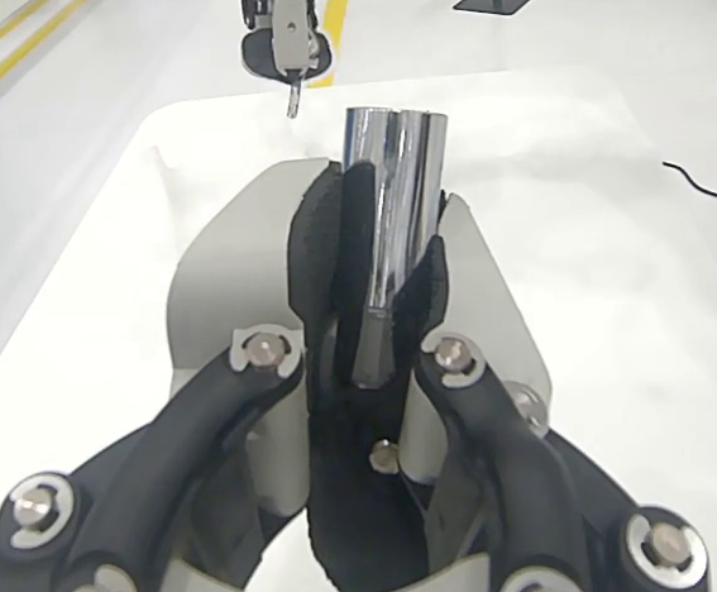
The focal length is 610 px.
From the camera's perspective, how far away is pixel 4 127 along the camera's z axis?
2.241m

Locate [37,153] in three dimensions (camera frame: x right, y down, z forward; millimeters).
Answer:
(-1150, -501, 2055)

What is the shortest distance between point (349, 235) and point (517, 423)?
41 millimetres

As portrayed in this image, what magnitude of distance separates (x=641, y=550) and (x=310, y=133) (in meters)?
0.658

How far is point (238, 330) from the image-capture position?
0.086m

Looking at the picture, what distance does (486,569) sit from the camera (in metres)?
0.071

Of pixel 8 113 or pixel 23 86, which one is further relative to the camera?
pixel 23 86

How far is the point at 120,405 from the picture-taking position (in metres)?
0.458

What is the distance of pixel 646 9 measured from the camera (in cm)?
225.0

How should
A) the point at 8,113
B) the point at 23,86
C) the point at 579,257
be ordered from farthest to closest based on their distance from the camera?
the point at 23,86, the point at 8,113, the point at 579,257

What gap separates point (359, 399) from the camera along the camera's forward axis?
11.1cm

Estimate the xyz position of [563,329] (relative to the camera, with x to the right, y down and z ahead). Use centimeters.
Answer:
(15.2, 2.4, 46.3)

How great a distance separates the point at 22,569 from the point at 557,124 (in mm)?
672

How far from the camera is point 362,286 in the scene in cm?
10.4

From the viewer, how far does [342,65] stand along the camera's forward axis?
227.0 centimetres

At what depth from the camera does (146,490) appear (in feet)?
0.231

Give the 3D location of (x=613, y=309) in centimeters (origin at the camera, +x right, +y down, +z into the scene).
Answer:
(19.3, 1.0, 47.1)

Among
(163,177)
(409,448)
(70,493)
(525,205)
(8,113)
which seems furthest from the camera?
(8,113)

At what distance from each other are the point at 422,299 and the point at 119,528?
5.8cm

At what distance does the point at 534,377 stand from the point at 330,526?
5.1 cm

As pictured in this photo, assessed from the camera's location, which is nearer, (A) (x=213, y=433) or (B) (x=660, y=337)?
(A) (x=213, y=433)

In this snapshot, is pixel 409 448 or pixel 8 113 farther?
pixel 8 113

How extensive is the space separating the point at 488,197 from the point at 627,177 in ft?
0.436
